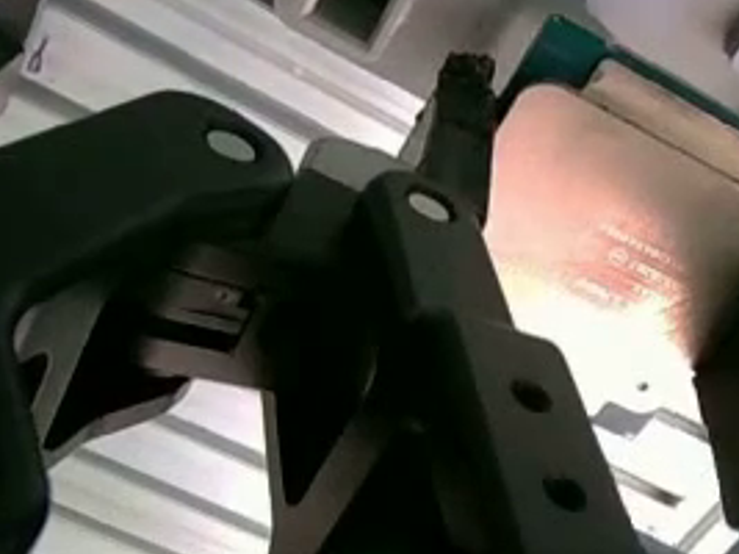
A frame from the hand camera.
**what is distance between the cpu @ x=626, y=261 and the surface at x=408, y=300
No need to be exact.**
6 cm

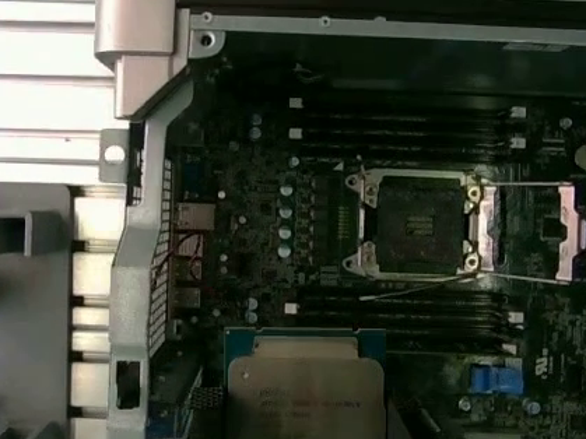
**what is distance between the surface at x=473, y=46 and the green motherboard @ x=288, y=200
No need to be exact.**
17 cm

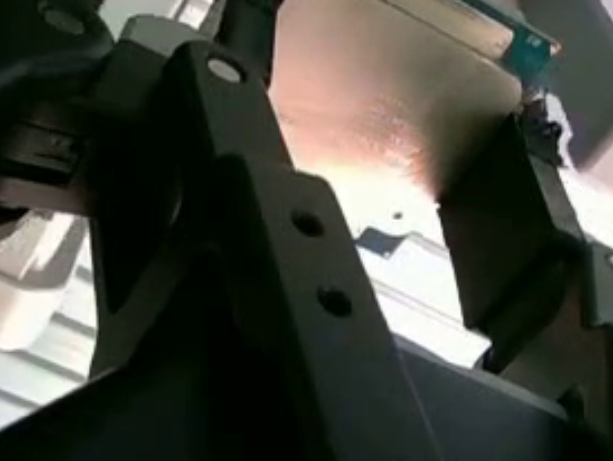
**what is distance between the chip @ x=392, y=113 and the surface at x=372, y=296
No need to be exact.**
7 cm

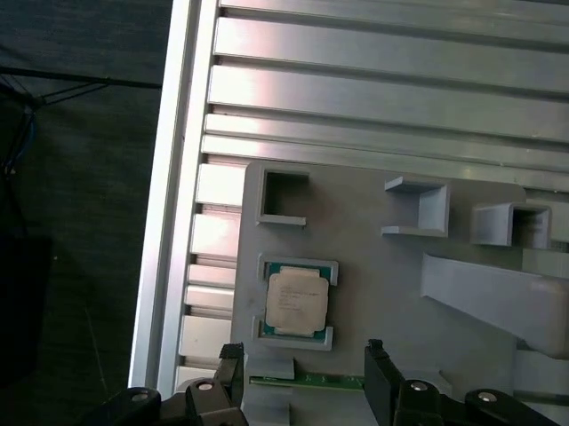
**what is distance between the thin green memory stick @ x=307, y=382 and the grey holder @ x=382, y=284
No need to be exact.**
9 cm

